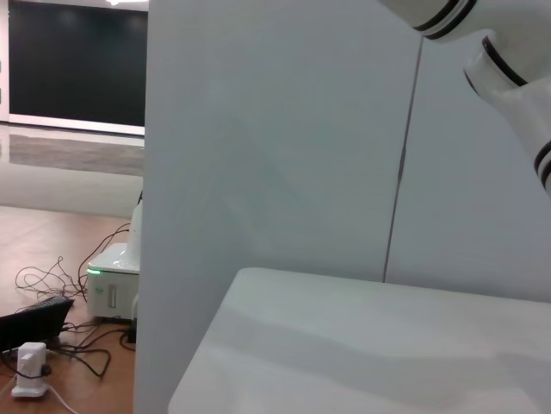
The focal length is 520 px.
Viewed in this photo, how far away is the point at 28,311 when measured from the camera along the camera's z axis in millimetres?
1824

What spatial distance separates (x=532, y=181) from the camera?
0.73 metres

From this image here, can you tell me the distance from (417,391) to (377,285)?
0.26m

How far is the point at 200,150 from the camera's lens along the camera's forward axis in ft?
2.46

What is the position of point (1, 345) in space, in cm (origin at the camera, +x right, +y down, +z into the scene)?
(-91.9, 44.8, 172.8)

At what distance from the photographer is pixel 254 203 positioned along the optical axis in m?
0.76

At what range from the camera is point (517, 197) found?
2.407 ft

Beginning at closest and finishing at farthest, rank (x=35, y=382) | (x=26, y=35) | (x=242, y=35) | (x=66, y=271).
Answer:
(x=242, y=35)
(x=35, y=382)
(x=66, y=271)
(x=26, y=35)

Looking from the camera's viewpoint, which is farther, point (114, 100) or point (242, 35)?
point (114, 100)

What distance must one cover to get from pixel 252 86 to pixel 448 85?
26.5cm

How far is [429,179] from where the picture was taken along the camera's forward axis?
2.415 feet

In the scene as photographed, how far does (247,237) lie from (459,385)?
0.37 meters

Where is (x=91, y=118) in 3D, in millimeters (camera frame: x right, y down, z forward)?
(-2140, -1020, 5933)

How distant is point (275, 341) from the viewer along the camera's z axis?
559 millimetres

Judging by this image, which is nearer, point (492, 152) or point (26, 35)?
point (492, 152)

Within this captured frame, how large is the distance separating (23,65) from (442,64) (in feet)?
20.10

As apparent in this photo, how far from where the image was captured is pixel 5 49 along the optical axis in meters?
5.80
